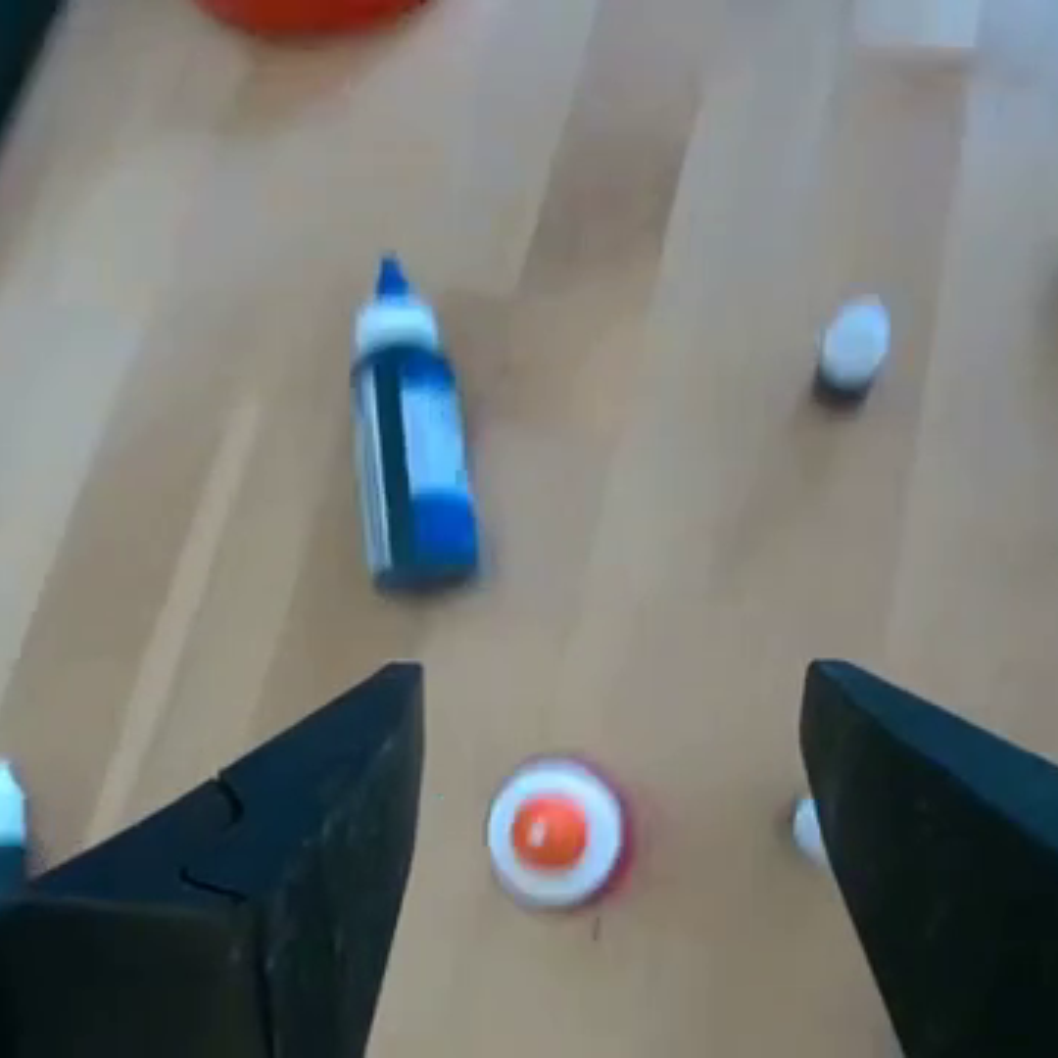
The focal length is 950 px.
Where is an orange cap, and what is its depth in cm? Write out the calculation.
Location: (553, 824)
Edges: (512, 831), (586, 831)
Span in the image = 586 - 512 = 74 px
True span ≈ 1.5 cm
Depth = focal length · true span / span in the image = 950 · 1.5 / 74 = 19.3 cm
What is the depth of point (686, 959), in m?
0.270
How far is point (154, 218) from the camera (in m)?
0.380
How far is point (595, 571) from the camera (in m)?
0.308
